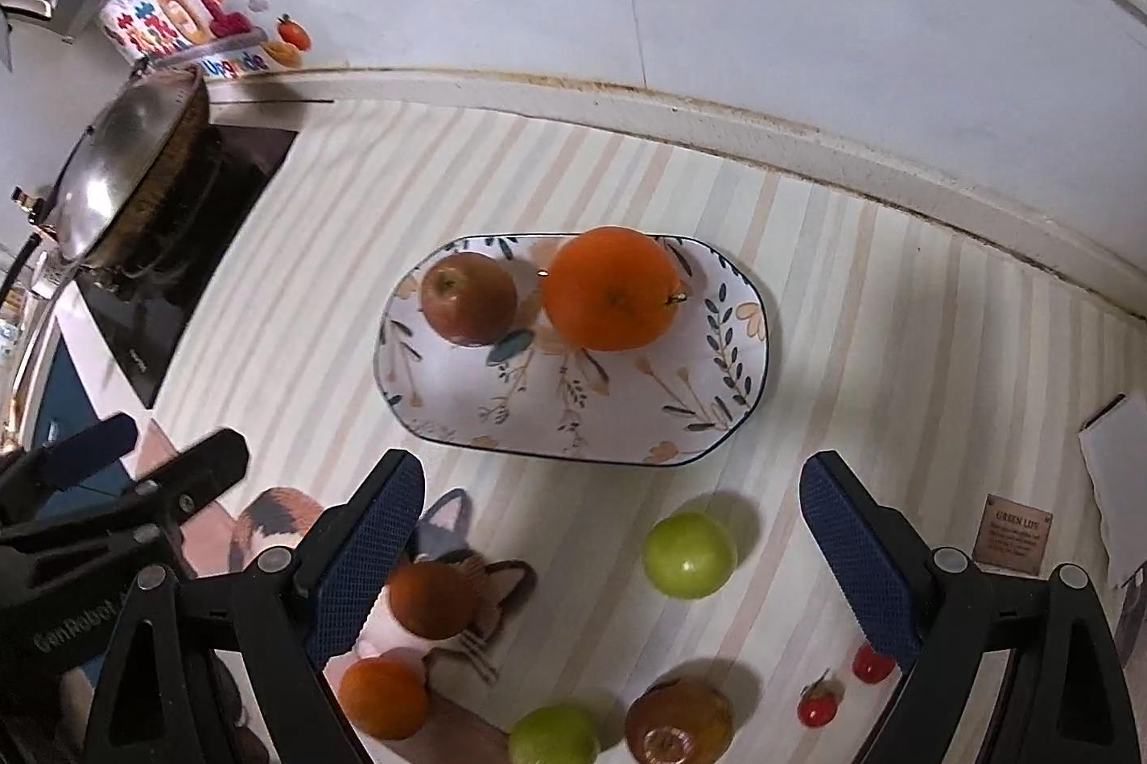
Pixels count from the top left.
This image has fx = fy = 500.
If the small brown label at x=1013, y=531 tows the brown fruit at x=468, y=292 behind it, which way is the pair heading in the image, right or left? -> right
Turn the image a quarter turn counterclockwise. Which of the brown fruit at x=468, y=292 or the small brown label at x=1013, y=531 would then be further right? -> the small brown label
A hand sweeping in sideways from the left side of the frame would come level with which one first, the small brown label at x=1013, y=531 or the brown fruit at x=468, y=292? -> the brown fruit
